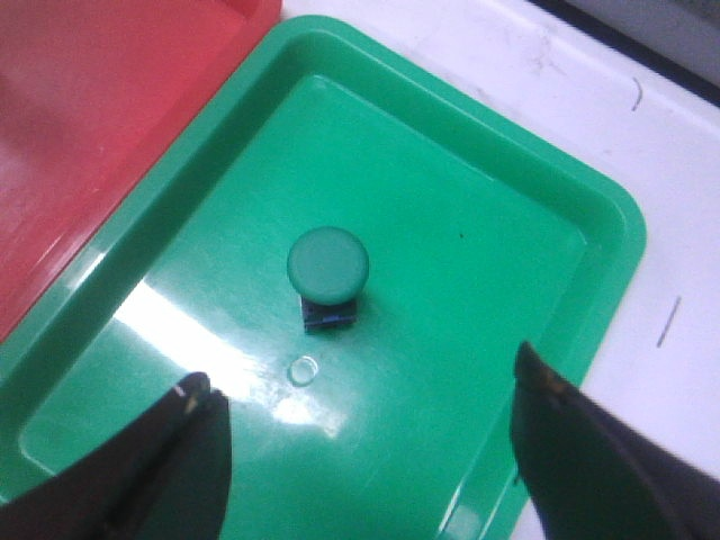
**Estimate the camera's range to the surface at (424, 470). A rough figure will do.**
300 millimeters

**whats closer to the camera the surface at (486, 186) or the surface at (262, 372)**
the surface at (262, 372)

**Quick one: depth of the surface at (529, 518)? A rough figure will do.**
298 millimeters

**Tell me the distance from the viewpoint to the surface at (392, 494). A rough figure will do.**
295 millimeters

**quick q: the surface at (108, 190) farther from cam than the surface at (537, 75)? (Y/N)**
N

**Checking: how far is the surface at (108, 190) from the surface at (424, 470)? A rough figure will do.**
228 millimeters

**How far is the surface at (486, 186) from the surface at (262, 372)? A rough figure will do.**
183 millimeters

